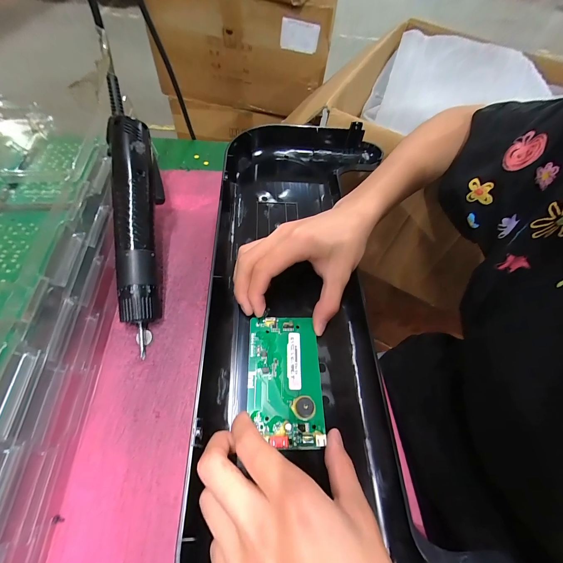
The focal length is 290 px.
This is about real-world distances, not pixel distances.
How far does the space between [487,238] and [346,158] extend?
0.671ft

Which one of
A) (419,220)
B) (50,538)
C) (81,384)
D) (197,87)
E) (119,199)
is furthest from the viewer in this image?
(197,87)

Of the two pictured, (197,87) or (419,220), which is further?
(197,87)

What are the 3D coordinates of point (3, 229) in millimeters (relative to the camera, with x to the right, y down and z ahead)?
(-237, -44, 245)

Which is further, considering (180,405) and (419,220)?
(419,220)

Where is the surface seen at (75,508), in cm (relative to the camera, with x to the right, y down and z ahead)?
(-13.8, 15.2, 19.3)

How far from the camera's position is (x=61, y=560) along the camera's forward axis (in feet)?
0.587

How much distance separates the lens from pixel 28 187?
271mm

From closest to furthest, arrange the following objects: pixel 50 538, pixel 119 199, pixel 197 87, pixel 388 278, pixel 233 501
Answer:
pixel 233 501
pixel 50 538
pixel 119 199
pixel 388 278
pixel 197 87

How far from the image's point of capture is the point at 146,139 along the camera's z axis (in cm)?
28.1

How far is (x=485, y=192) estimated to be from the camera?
0.989 feet

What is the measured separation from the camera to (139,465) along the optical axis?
0.209 meters

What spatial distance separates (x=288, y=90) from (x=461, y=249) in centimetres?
72.3

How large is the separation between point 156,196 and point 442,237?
16.93 inches

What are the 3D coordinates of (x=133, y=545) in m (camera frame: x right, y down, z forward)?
(-0.095, 0.169, 0.184)

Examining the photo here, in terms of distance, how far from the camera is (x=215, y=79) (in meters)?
0.889

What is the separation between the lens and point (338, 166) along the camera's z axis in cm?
39.4

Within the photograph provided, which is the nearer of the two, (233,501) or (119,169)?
(233,501)

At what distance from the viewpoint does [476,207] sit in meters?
0.317

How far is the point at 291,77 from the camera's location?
2.826 ft

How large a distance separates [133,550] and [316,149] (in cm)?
44.5

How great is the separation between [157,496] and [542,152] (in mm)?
418

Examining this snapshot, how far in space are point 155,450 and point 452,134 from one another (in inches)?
16.66
